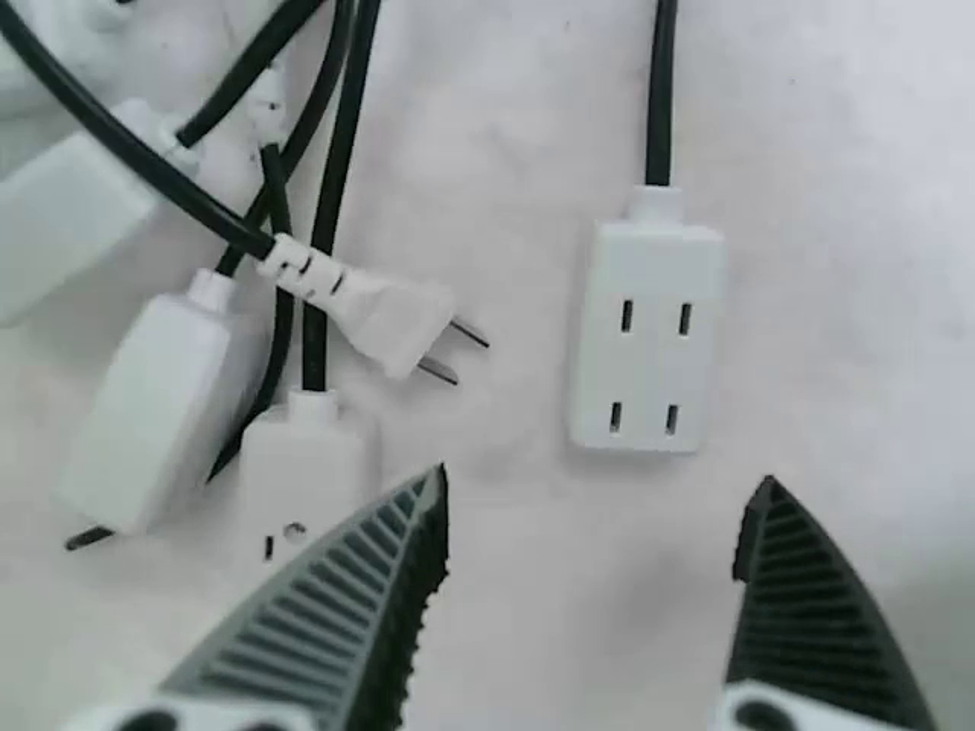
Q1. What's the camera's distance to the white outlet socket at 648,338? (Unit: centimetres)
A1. Approx. 15.3 cm.

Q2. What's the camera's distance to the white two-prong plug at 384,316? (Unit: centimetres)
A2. Approx. 14.8 cm.

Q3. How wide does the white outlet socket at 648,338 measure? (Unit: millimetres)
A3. Approx. 30 mm.

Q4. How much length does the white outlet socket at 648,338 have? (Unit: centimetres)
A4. Approx. 6.0 cm.

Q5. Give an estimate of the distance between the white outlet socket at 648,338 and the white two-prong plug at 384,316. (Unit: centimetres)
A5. Approx. 5.8 cm.

